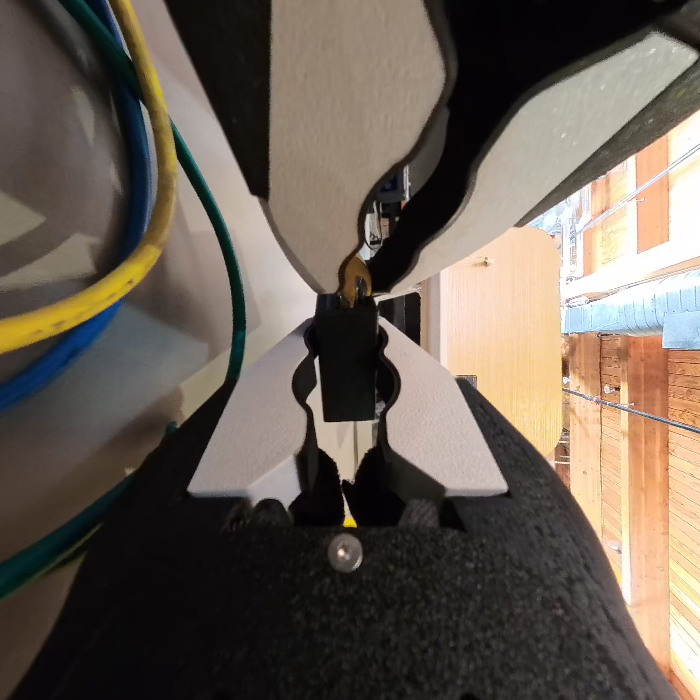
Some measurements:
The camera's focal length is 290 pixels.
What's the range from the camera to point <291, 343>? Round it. 4 in
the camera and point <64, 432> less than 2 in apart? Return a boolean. false
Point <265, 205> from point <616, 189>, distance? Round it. 236 in
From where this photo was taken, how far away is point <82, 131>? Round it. 4 in
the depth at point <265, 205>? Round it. 3 in
